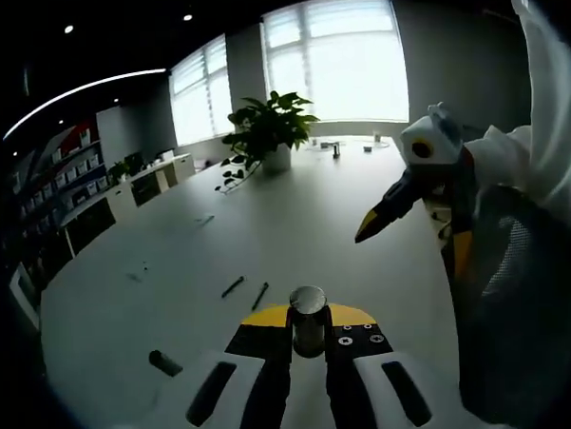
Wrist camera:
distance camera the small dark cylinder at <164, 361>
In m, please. 0.139 metres.
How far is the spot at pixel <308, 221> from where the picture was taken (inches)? 18.1 inches.
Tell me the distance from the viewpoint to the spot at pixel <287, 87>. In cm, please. 226.4 centimetres.
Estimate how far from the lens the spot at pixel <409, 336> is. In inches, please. 6.9 inches.
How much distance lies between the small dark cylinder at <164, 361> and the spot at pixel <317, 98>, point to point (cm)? 263.8 centimetres.
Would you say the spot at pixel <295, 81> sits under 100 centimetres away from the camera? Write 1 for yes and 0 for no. 0
